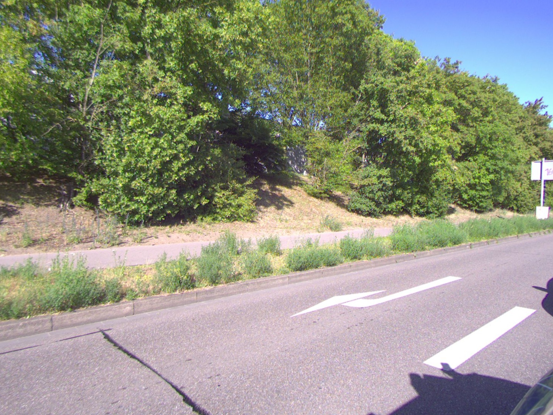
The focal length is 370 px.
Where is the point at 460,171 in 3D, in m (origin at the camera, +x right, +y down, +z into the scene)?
(11.02, -2.08, 23.06)

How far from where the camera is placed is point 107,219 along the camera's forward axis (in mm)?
9883

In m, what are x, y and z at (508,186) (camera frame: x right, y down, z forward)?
(19.50, -1.71, 32.74)

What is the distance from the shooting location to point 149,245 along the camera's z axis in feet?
29.9

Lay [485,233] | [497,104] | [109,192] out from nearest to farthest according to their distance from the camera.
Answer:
1. [109,192]
2. [485,233]
3. [497,104]

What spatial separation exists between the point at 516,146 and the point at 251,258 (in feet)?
94.8

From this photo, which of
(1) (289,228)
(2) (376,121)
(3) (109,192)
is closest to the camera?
(3) (109,192)

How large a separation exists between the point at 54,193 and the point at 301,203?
10028 mm

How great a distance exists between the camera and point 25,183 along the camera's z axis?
10.4m

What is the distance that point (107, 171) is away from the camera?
934 centimetres

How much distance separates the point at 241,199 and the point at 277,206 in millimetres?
2959

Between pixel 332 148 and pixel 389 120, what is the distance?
401 centimetres

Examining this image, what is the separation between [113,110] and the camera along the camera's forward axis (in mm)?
10080

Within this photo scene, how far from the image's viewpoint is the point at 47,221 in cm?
906

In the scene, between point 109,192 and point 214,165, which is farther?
point 214,165

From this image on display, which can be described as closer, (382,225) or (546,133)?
(382,225)

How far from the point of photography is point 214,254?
6959mm

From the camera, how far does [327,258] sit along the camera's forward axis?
796cm

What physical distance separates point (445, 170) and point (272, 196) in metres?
10.7

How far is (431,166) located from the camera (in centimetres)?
2206

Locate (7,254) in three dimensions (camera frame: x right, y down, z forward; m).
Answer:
(-5.50, 0.93, 7.23)

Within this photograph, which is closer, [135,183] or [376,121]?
[135,183]

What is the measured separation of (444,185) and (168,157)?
17525mm
